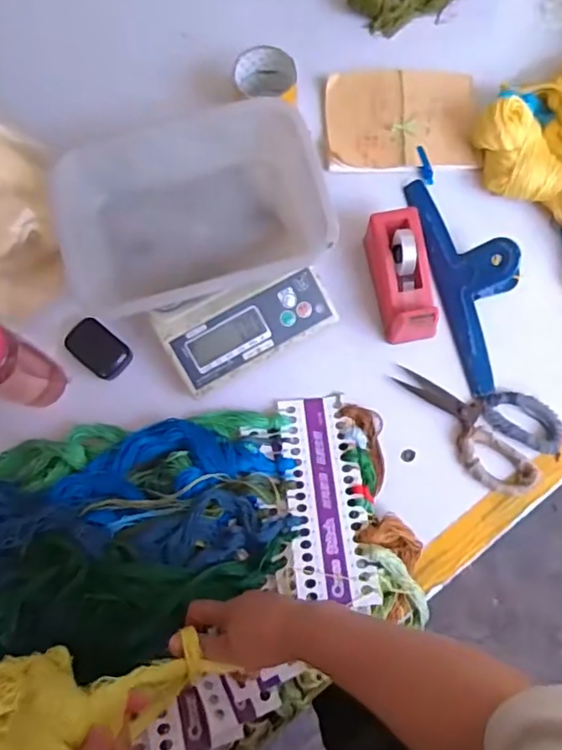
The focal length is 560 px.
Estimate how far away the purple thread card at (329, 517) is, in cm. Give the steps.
Edges: (317, 397), (337, 602)
Actual span ≈ 23.2 cm
Span in pixels = sqrt((337 - 317)^2 + (602 - 397)^2) = 206 px
Depth = focal length * actual span / span in pixels = 560 * 23.2 / 206 = 63.1 cm
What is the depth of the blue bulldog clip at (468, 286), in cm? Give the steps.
Edges: (419, 178), (492, 393)
Actual span ≈ 28.0 cm
Span in pixels = sqrt((492 - 419)^2 + (393 - 178)^2) = 227 px
Depth = focal length * actual span / span in pixels = 560 * 28.0 / 227 = 69.1 cm
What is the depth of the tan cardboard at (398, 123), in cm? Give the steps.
Edges: (323, 118), (475, 118)
Actual span ≈ 20.6 cm
Span in pixels = 475 - 323 = 152 px
Depth = focal length * actual span / span in pixels = 560 * 20.6 / 152 = 75.9 cm
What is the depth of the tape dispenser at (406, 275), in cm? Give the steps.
Edges: (387, 211), (415, 341)
Actual span ≈ 16.2 cm
Span in pixels = sqrt((415 - 387)^2 + (341 - 211)^2) = 133 px
Depth = focal length * actual span / span in pixels = 560 * 16.2 / 133 = 68.2 cm
